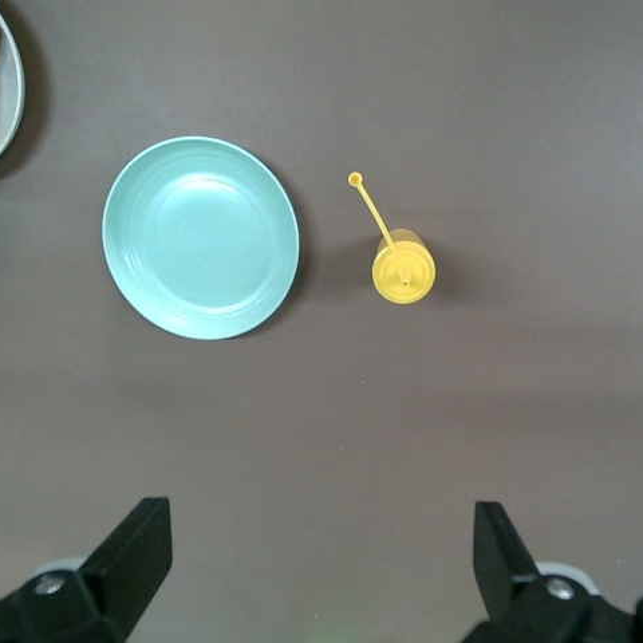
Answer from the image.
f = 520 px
In the pointing direction, the distance still to close between the jaws and the mint-green plate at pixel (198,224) is 0.38 meters.
Measured left/right from the fingertips, the mint-green plate sits 0.15 meters left.
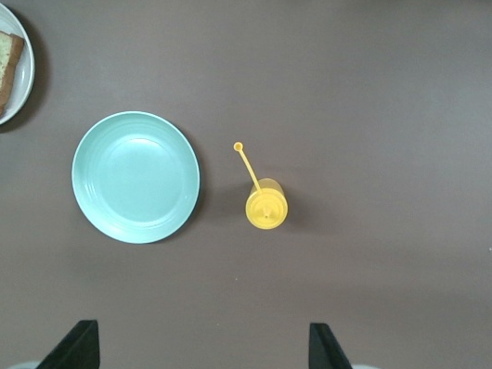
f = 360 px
In the pointing direction, the distance still to close between the jaws and the yellow squeeze bottle is 0.24 meters.
Measured left/right from the fingertips, the mint-green plate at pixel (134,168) sits 0.14 meters left.
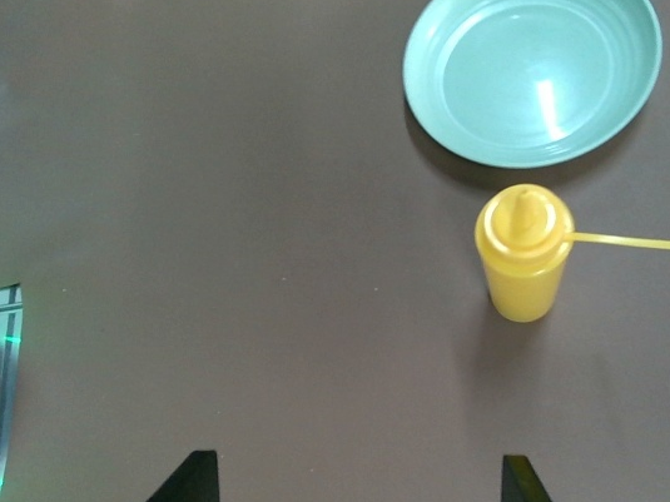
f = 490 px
In the pointing direction, the distance still to close between the jaws and the yellow squeeze bottle at pixel (525,235) is 0.07 meters.
Measured left/right from the fingertips, the plate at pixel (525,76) sits 0.12 meters right.
